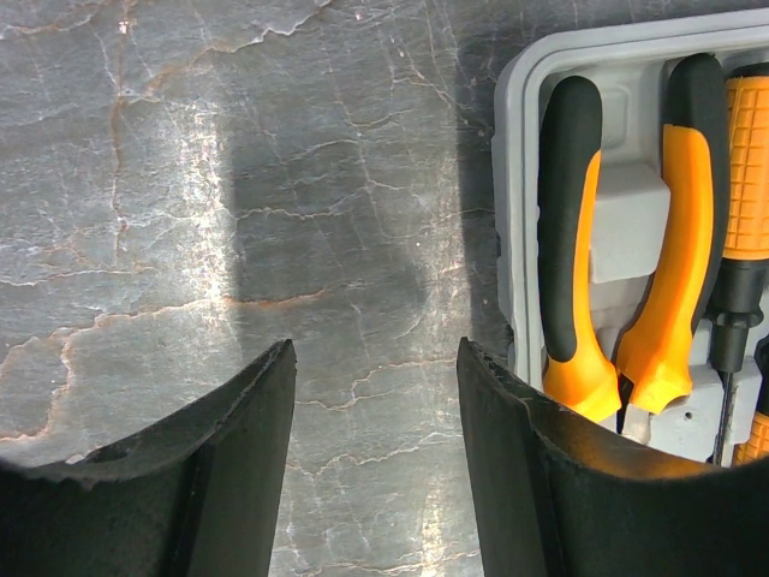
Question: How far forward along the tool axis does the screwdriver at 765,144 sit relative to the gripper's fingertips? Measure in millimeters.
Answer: That'd be 44 millimeters.

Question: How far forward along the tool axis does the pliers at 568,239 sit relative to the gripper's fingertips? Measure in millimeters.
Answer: That'd be 23 millimeters.

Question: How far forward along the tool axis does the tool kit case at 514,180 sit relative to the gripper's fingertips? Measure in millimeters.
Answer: That'd be 32 millimeters.

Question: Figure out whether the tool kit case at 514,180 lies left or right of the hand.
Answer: right

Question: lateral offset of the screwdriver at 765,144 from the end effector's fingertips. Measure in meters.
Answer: Estimate: 0.111 meters to the right.

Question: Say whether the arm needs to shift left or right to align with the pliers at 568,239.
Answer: Confirmed: right.

